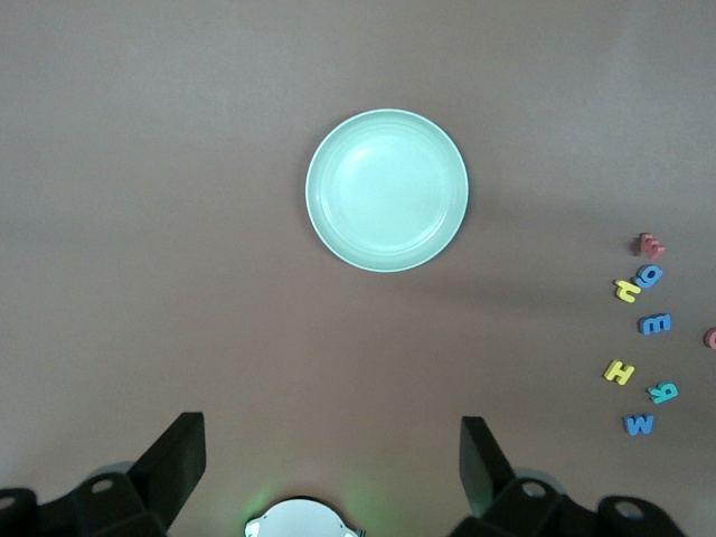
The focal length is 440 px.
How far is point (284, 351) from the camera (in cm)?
62.8
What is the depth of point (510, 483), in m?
0.110
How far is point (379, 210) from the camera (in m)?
0.560
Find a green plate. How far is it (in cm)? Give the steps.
Location: (386, 181)
Edge pixels: (305, 190), (468, 190)
Size in the image = 468 - 305 = 163 px
Physical size ~ 19.9 cm
Distance from the camera = focal length * physical size / size in the image = 440 * 19.9 / 163 = 53.7 cm
